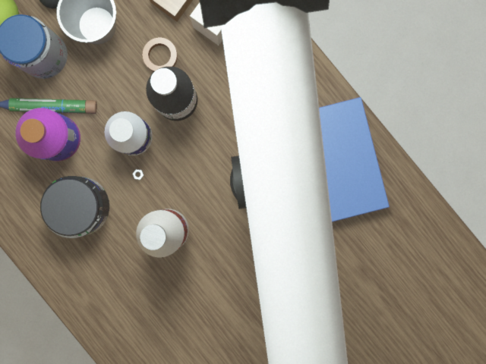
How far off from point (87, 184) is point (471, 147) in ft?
4.232

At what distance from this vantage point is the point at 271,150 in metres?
0.557

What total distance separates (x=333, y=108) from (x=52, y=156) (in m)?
0.389

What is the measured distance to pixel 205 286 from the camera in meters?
1.374

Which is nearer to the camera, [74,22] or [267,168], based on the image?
[267,168]

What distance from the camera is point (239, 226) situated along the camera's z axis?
4.511 ft

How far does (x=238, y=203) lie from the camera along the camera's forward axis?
3.892 feet

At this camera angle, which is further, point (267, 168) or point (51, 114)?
point (51, 114)

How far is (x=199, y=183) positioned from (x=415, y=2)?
1153 mm

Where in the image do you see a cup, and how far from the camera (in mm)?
[87, 20], 1375 mm

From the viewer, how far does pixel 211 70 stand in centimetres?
137.8

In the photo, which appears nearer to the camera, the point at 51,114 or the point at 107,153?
the point at 51,114

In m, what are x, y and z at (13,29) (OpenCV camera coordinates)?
(-0.292, -0.193, 1.229)

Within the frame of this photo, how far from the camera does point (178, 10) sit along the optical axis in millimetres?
1332

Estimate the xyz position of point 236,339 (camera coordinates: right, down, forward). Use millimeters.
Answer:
(-9, 224, 1373)

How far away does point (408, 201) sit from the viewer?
1.376 meters

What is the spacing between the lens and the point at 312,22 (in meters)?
2.330

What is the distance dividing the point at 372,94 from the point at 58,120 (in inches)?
47.80

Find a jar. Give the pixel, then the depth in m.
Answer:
(32, 46), 1.229 m
